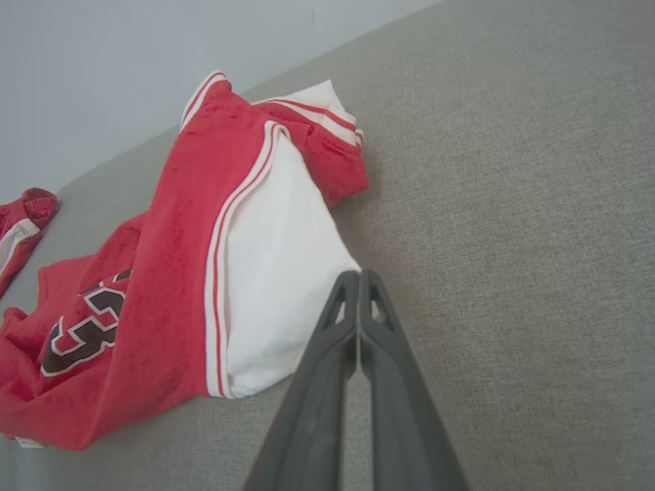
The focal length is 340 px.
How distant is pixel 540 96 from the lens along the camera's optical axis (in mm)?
187

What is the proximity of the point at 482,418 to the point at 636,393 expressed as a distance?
0.058 m

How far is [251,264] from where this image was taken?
0.542 feet

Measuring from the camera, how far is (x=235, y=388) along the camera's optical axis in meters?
0.176

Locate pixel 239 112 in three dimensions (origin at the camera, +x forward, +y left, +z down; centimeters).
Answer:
(19.6, 4.9, -7.5)

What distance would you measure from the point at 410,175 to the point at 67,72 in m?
0.688

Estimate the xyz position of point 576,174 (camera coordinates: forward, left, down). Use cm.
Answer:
(15.3, -12.5, -3.6)

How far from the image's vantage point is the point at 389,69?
0.280 metres

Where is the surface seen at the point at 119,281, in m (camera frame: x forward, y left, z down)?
(0.243, 0.141, 0.025)

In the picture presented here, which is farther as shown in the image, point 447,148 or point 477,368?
point 447,148

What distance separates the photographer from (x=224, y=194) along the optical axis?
180 millimetres

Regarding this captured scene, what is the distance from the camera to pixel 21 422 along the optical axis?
0.225 meters

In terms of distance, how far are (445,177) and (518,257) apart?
0.212 ft

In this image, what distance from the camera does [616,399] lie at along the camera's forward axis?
110 mm

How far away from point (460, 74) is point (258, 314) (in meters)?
0.214

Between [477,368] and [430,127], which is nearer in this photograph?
[477,368]

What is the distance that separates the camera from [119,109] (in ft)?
2.151

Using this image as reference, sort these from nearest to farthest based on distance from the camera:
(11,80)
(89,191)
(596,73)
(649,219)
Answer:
(649,219) → (596,73) → (89,191) → (11,80)

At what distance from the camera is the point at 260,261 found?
0.163 meters

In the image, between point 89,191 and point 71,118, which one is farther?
point 71,118

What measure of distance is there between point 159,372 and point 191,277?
0.175ft

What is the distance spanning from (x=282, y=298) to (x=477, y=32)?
26.0cm

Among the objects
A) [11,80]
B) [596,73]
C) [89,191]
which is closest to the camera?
[596,73]
